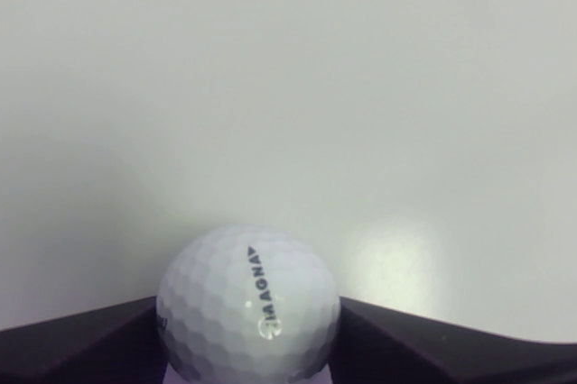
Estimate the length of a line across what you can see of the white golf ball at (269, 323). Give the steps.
Real span ≈ 5.2 cm
Opposite edges: (160, 285), (331, 345)
Apparent span = √((331 − 160)² + (345 − 285)²) = 181 px
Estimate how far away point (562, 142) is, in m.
0.13
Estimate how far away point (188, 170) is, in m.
0.12
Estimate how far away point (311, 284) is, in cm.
11.1
